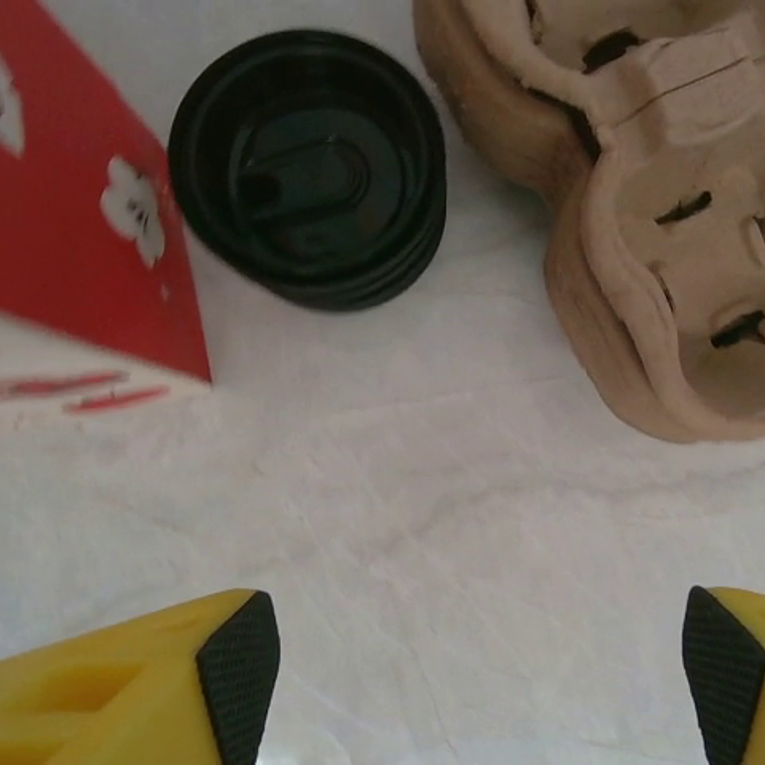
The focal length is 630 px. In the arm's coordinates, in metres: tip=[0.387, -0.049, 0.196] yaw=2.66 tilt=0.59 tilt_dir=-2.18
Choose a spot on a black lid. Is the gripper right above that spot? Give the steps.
Black lid: at (309, 150)
Going straight down, the gripper lands at: (442, 521)
Error right in the image ~ -0.049 m
Error up in the image ~ 0.136 m
Image right, in the arm's axes = (cos(yaw), sin(yaw)) = (cos(2.66), sin(2.66)) = (-0.886, 0.463)
Image up, in the arm's axes = (-sin(yaw), cos(yaw)) = (-0.463, -0.886)
Move = error right * image right + error up * image up = -0.049 * (-0.886, 0.463) + 0.136 * (-0.463, -0.886) = (-0.020, -0.143) m
Goal = tip + move = (0.387, -0.049) + (-0.020, -0.143) = (0.367, -0.192) m
Length of the move = sqrt((-0.020)**2 + (-0.143)**2) = 0.144 m
Lined up (within 0.02 m)? 0.144 >= 0.02, so no
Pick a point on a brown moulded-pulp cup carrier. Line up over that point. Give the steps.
Brown moulded-pulp cup carrier: at (748, 263)
Going straight down, the gripper lands at: (442, 521)
Error right in the image ~ 0.109 m
Error up in the image ~ 0.095 m
Image right, in the arm's axes = (cos(yaw), sin(yaw)) = (cos(2.66), sin(2.66)) = (-0.886, 0.463)
Image up, in the arm's axes = (-sin(yaw), cos(yaw)) = (-0.463, -0.886)
Move = error right * image right + error up * image up = 0.109 * (-0.886, 0.463) + 0.095 * (-0.463, -0.886) = (-0.141, -0.034) m
Goal = tip + move = (0.387, -0.049) + (-0.141, -0.034) = (0.246, -0.083) m
Length of the move = sqrt((-0.141)**2 + (-0.034)**2) = 0.145 m
Already lined up (within 0.02 m)? 0.145 >= 0.02, so no
